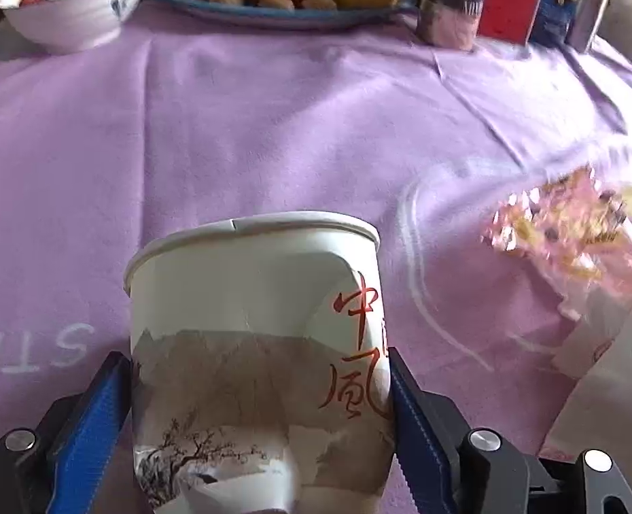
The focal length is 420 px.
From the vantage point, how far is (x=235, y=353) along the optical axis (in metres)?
0.094

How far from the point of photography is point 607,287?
15.6 cm

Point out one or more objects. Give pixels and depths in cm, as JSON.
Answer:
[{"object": "crumpled white paper cup", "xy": [257, 358], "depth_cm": 9.4}]

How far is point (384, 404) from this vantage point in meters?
0.098

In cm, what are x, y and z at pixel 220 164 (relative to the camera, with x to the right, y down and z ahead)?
(-5.0, -4.9, 21.4)

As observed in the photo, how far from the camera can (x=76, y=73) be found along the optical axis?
0.270 m

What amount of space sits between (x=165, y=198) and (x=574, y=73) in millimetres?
496

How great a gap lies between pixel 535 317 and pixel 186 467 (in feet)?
0.537

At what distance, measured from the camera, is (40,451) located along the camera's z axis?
0.063 m

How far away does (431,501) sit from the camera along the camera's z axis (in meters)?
0.073

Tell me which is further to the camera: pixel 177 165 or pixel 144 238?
pixel 177 165

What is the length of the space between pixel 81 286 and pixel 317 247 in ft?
0.378

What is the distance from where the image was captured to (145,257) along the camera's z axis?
105mm

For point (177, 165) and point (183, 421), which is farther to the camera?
point (177, 165)

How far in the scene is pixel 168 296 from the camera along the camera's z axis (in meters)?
0.100

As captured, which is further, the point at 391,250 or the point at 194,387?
the point at 391,250

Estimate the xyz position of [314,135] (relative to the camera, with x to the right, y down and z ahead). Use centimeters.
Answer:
(0.0, -7.1, 23.8)

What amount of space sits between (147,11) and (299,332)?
0.415 meters
